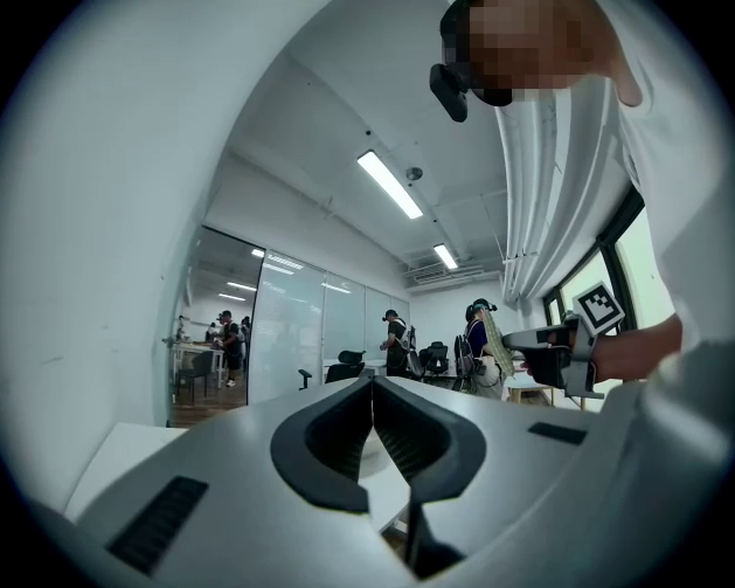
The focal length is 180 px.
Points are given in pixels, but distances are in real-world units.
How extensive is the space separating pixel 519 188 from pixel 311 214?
304.1 centimetres

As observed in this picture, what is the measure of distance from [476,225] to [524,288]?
1.592 metres

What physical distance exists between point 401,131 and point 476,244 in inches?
122.04

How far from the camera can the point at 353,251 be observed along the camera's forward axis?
3.762 metres

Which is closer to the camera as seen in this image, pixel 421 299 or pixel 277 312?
pixel 277 312

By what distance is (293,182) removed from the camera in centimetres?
230.6

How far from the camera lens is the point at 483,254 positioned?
4.030 metres

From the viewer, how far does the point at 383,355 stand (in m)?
4.040

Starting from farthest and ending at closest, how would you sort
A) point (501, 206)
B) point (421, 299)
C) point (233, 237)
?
point (421, 299) → point (501, 206) → point (233, 237)

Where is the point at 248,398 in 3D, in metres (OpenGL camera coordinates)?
(-1.475, -1.299, -1.769)

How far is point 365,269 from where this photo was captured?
3997 mm

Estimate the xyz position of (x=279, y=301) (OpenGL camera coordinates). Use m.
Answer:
(-1.252, -0.103, -2.371)

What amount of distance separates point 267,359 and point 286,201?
97.32 inches

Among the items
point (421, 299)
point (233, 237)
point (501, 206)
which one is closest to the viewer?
point (233, 237)

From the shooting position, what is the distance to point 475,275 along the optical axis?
13.723 ft

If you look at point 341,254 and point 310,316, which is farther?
point 341,254

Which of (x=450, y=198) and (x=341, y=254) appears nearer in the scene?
(x=450, y=198)

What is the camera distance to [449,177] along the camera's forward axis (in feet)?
7.112

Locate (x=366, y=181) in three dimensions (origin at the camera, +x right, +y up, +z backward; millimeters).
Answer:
(-19, 1755, -2474)

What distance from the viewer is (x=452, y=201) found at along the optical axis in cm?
249.8

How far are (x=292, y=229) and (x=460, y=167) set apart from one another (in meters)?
2.714

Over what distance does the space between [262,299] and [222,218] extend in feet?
4.000

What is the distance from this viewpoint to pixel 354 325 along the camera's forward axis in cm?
346.4
